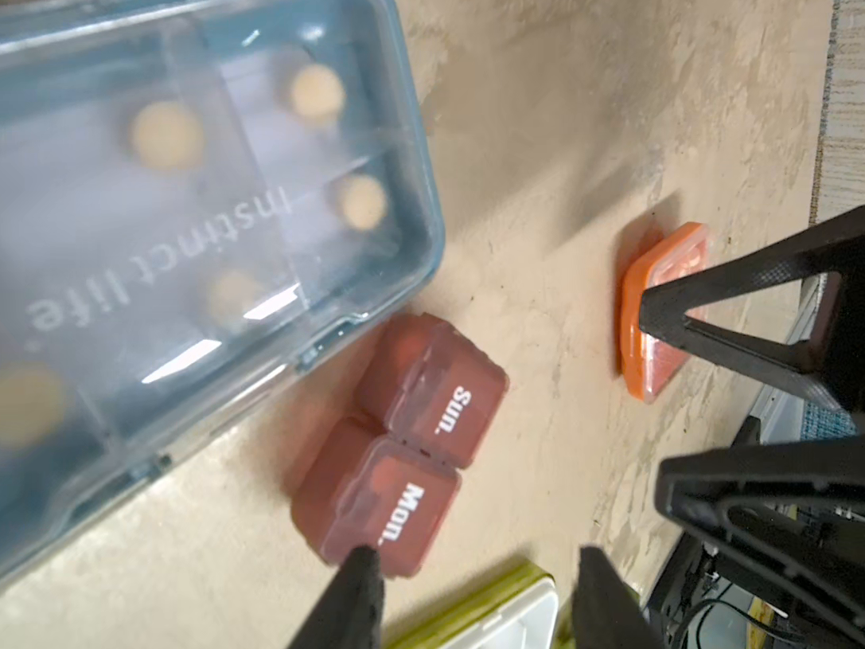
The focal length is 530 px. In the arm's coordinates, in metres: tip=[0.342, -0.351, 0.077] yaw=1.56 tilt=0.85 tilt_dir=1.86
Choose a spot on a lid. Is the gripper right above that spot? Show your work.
Lid: pixel (87, 209)
Going straight down, the gripper lands at: (363, 485)
Error right in the image ≈ -0.040 m
Error up in the image ≈ 0.061 m
Image right, in the arm's axes = (cos(yaw), sin(yaw)) = (cos(1.56), sin(1.56)) = (0.011, 1.000)
Image up, in the arm's axes = (-sin(yaw), cos(yaw)) = (-1.000, 0.011)
Move = error right × image right + error up × image up = -0.040 × (0.011, 1.000) + 0.061 × (-1.000, 0.011) = (-0.061, -0.039) m
Goal = tip + move = (0.342, -0.351) + (-0.061, -0.039) = (0.281, -0.390) m
Length of the move = √((-0.061)² + (-0.039)²) = 0.072 m
Lined up (within 0.02 m)? 0.072 ≥ 0.02, so no
